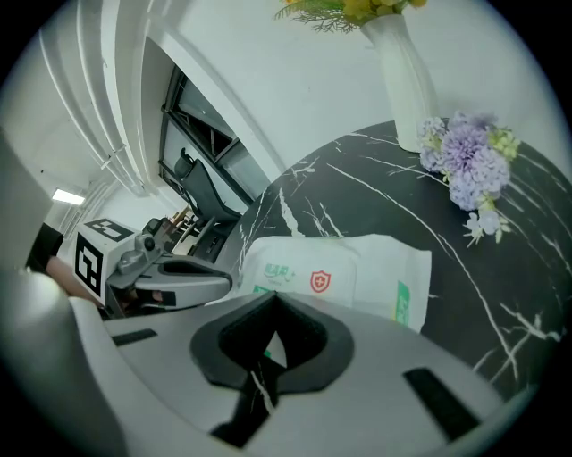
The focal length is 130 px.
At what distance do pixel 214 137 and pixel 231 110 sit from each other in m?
1.047

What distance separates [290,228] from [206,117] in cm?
164.5

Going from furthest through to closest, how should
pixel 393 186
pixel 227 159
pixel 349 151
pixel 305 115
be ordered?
pixel 227 159 → pixel 305 115 → pixel 349 151 → pixel 393 186

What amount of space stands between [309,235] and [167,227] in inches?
86.24

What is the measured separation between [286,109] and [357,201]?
0.505 metres

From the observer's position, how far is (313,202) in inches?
9.79

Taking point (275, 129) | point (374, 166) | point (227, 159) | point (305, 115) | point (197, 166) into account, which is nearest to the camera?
point (374, 166)

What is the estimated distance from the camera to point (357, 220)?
0.168 m

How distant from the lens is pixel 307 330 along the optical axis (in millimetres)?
72

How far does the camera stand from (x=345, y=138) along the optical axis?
0.371 meters

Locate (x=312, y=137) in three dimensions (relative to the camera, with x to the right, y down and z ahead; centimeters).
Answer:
(13.2, -37.4, 49.3)

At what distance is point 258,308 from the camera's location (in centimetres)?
8.3

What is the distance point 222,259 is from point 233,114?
2.070 ft

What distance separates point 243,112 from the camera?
492mm

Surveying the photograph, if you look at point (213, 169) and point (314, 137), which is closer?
point (314, 137)

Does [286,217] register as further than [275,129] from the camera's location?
No

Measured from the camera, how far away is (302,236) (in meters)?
0.209

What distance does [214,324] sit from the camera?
2.12 inches

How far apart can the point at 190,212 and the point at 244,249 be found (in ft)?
8.378

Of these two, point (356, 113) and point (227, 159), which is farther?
point (227, 159)

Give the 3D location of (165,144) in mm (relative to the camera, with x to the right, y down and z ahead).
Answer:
(-1755, -1285, 1493)

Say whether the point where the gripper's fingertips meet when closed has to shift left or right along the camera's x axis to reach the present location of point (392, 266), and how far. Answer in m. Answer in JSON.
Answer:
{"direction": "right", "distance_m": 0.084}

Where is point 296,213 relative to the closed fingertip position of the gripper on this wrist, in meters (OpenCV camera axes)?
(0.037, -0.080, 0.149)

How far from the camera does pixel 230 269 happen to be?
25.8 centimetres

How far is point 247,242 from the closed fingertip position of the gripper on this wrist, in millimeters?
194

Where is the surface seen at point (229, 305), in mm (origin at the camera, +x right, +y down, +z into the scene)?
(-33, 50, 77)

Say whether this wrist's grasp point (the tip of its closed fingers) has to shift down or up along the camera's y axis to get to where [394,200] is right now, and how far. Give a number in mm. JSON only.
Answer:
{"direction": "up", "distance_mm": 91}
